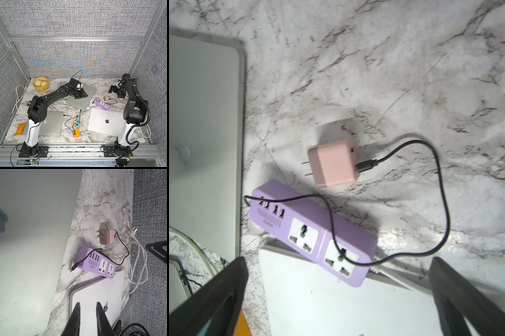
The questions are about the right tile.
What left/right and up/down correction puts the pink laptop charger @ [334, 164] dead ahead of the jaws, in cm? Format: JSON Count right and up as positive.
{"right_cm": -0.6, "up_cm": 0.3}
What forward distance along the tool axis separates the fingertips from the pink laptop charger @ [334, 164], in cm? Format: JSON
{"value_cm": 10.4}
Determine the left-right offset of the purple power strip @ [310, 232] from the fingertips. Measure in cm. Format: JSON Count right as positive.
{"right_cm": -3.5}
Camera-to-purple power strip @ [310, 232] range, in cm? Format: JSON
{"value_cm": 21.3}
